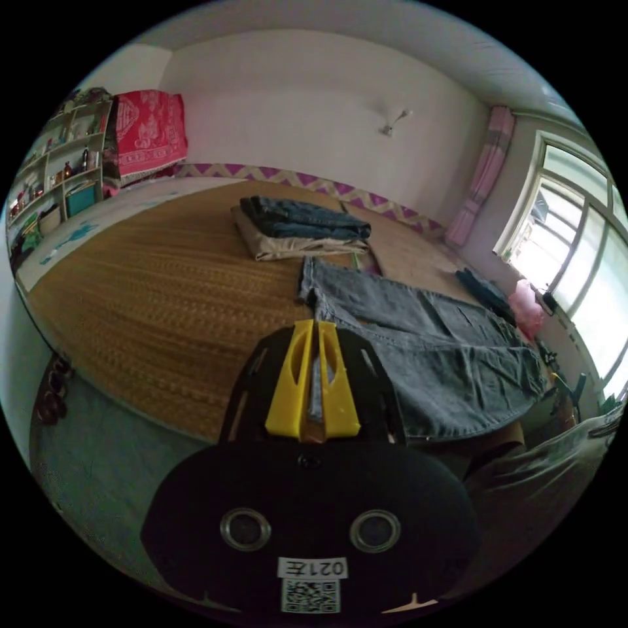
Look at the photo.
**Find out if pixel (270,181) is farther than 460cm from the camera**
No

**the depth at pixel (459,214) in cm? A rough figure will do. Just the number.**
195

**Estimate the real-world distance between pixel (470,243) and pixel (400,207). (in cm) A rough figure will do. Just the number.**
117

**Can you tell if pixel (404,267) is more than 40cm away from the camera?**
Yes

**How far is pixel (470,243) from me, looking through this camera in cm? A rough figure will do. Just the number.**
199

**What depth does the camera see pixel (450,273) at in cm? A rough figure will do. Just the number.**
124

